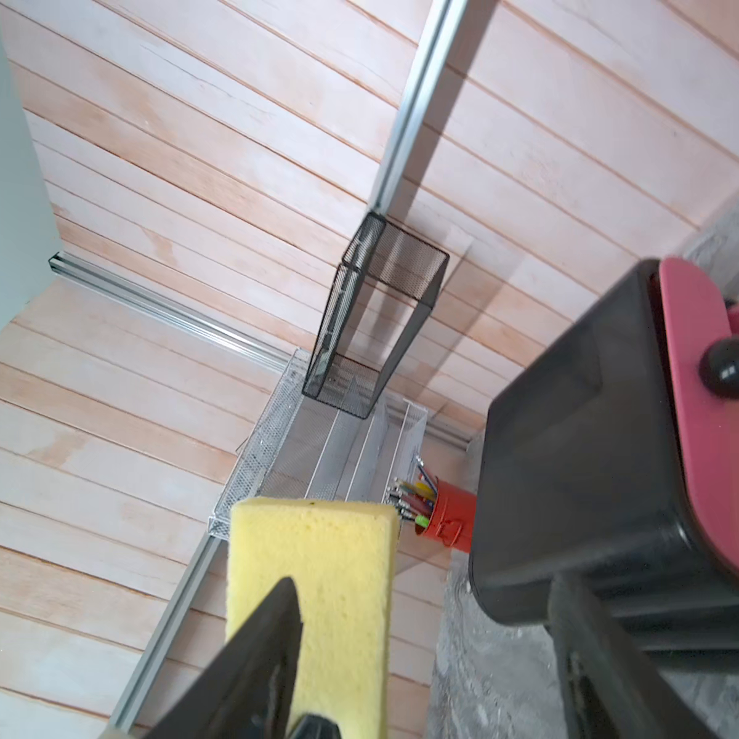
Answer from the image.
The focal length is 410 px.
(1) Looking from the bottom of the picture upward, is the yellow sponge at (328,545) seen earlier than the black knob at (734,363)?
Solution: yes
(2) If someone said the camera shows the yellow sponge at (328,545) on the gripper's right, would you agree or disagree?
Solution: disagree
(3) Someone behind the camera is looking at the black knob at (734,363). Which way should they turn their head to see the yellow sponge at (328,545), left or right?
Solution: left
(4) If rows were numbered upward starting from the bottom edge, which of the yellow sponge at (328,545) or the black knob at (734,363) would be in a lower-numbered row?
Solution: the yellow sponge
